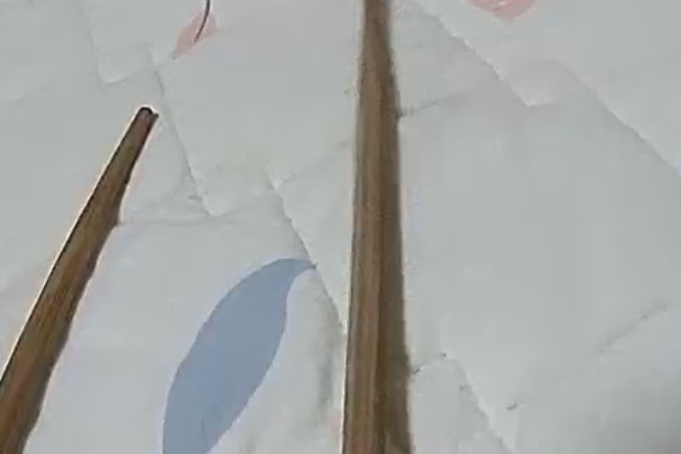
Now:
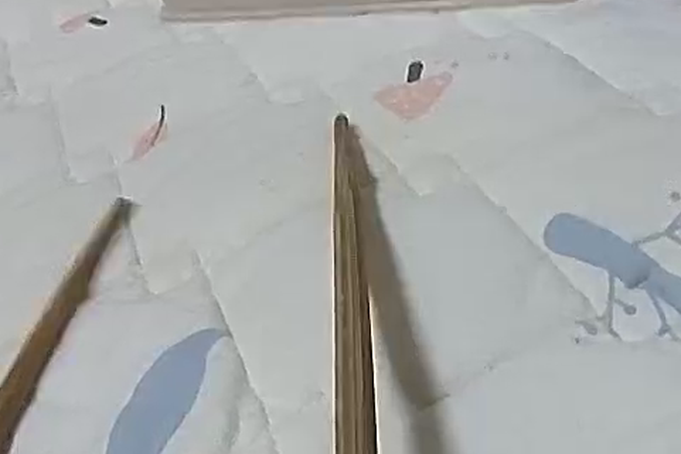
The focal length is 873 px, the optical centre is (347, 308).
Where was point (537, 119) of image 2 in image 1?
[656, 27]
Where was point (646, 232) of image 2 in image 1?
out of view
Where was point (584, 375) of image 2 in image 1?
out of view
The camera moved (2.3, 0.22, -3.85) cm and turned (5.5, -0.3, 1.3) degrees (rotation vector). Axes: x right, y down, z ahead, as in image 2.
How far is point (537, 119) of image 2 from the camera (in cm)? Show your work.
Same point in image 1: (656, 27)
Lens distortion: too large to triangulate
Estimated depth ≈ 25.2 cm
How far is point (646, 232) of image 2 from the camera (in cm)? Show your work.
Same point in image 1: out of view, so can't triangulate
Estimated depth ≈ 20.5 cm
